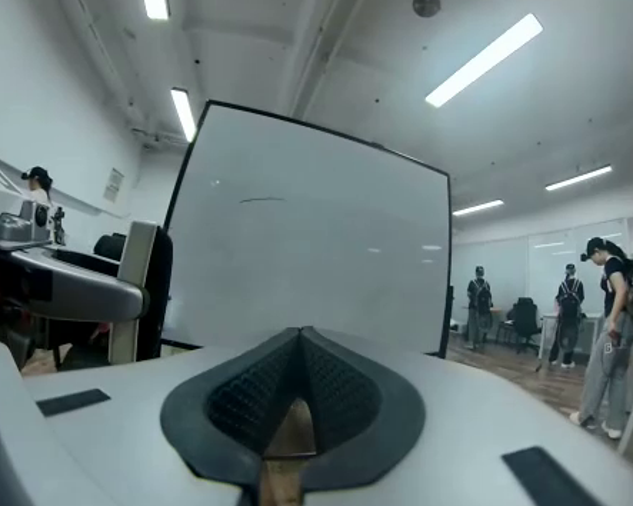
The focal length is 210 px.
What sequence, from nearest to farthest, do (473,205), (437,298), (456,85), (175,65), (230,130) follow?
(230,130)
(437,298)
(456,85)
(175,65)
(473,205)

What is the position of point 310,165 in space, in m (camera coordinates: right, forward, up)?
(-0.021, 0.782, 0.338)

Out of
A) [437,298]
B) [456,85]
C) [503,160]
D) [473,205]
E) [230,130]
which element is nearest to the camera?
[230,130]

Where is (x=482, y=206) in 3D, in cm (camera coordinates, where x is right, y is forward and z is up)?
(423.7, 464.0, 103.7)

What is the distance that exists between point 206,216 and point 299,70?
7.971ft

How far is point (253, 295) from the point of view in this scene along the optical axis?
2.324 feet

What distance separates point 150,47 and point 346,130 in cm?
321.7

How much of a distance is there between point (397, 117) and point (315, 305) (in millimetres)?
3395

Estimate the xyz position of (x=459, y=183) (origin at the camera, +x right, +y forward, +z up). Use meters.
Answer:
(3.635, 4.686, 1.633)

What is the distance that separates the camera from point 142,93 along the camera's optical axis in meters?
2.181

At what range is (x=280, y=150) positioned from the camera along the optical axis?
74.6cm

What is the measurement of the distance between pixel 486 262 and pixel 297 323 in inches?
233.72

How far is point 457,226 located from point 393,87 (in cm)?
484.9

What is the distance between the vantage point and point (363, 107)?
9.096ft

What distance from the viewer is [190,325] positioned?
64.3 centimetres

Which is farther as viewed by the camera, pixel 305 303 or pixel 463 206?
pixel 463 206

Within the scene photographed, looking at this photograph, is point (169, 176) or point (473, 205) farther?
point (473, 205)

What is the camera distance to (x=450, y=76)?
1322 millimetres

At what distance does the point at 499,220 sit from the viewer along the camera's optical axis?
14.892ft

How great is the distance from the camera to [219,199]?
676mm

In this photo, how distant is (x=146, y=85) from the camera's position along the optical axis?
80.17 inches

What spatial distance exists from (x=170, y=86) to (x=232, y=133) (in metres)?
3.005

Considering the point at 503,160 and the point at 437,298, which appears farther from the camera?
the point at 503,160
